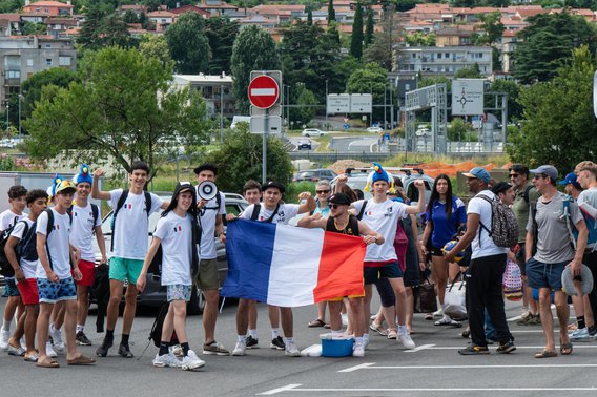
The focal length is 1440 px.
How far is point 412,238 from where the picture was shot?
16.7 m

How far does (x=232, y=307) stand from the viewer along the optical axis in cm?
2015

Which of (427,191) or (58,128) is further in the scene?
(58,128)

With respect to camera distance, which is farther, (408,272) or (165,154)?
(165,154)

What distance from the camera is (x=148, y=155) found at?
223ft

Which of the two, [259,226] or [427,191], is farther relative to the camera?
[427,191]

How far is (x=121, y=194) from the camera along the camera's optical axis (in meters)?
14.8

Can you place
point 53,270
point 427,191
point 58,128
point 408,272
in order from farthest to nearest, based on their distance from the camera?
point 58,128
point 427,191
point 408,272
point 53,270

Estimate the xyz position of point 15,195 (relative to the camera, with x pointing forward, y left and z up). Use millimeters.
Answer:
(16184, 3183, 30)

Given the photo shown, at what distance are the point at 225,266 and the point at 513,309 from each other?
3.96 meters

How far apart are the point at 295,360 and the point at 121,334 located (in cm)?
243

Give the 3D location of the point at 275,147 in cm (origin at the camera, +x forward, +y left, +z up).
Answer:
(5331, 84, 189)

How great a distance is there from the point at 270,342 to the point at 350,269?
61.4 inches

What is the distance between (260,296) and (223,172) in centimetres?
3454

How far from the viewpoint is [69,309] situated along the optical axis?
13983 millimetres

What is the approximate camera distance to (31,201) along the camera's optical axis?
565 inches

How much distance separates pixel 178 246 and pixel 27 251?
150 centimetres

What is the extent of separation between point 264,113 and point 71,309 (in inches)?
300

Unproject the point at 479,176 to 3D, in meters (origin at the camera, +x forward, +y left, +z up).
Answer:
(15.50, -1.95, 0.23)

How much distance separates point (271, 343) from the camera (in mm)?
15518

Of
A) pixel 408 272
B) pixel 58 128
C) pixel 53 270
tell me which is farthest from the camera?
pixel 58 128

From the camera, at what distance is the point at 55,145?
67717mm

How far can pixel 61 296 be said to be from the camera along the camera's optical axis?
13990 millimetres
